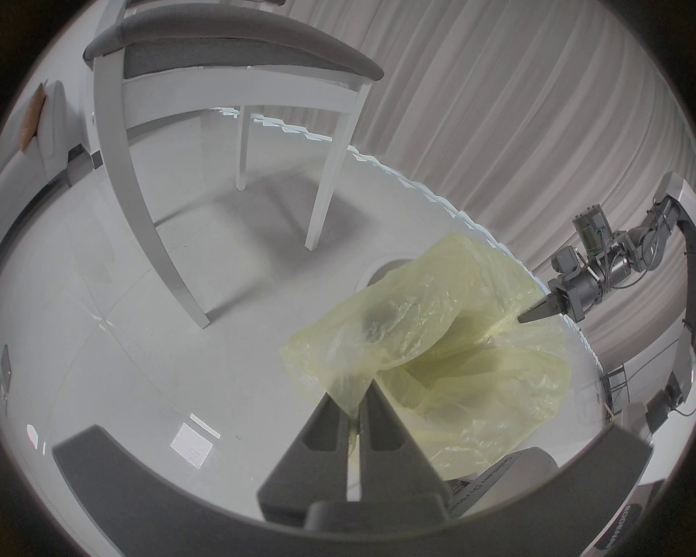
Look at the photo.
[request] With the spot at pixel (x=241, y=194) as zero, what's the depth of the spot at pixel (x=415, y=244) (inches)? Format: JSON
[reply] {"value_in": 6.6}
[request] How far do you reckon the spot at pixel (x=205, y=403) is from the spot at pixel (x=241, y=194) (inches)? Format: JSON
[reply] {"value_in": 24.5}
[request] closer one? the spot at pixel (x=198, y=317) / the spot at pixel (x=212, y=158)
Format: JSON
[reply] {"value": "spot at pixel (x=198, y=317)"}
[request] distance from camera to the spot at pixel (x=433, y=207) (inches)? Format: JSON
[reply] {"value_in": 42.0}
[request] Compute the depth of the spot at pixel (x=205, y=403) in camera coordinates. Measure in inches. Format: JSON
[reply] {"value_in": 9.5}
